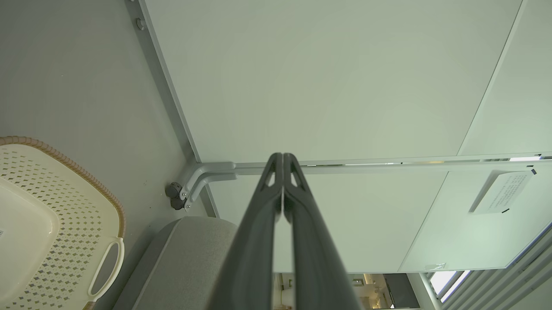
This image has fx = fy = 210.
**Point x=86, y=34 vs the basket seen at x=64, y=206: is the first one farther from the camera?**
Yep

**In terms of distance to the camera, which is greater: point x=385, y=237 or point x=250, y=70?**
Point x=385, y=237

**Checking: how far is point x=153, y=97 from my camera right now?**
77.6 cm

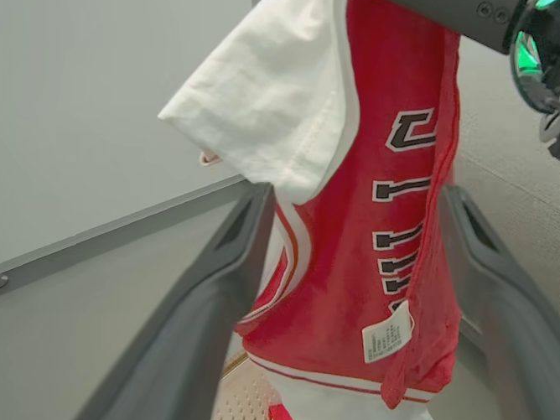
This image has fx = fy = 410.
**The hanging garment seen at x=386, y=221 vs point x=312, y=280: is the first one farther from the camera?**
Nope

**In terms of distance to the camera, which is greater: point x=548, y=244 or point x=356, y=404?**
Point x=548, y=244

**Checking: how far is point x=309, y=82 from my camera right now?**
15.6 cm

